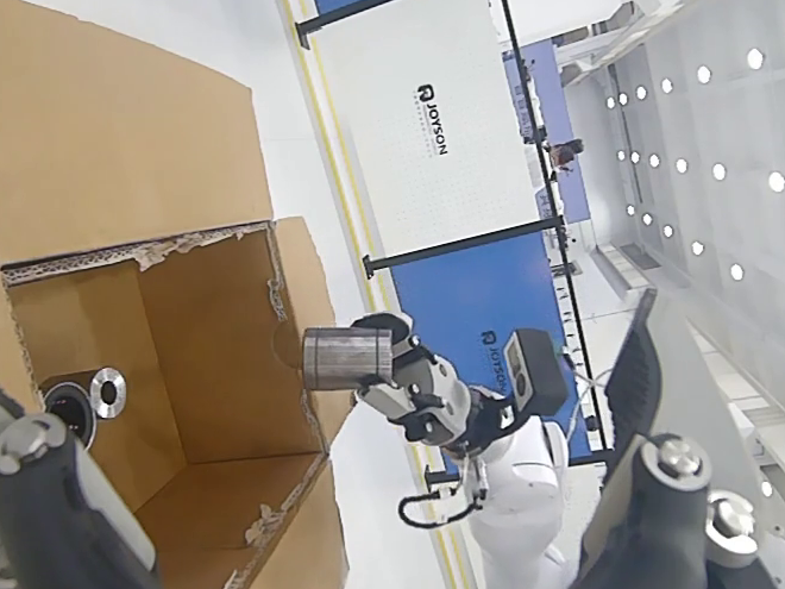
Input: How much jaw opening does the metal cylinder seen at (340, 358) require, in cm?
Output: Roughly 4.8 cm.
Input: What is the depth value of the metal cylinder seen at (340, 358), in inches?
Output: Looks like 17.6 in.
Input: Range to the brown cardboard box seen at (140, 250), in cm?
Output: It's about 34.3 cm away.
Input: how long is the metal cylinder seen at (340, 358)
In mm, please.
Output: Roughly 70 mm.
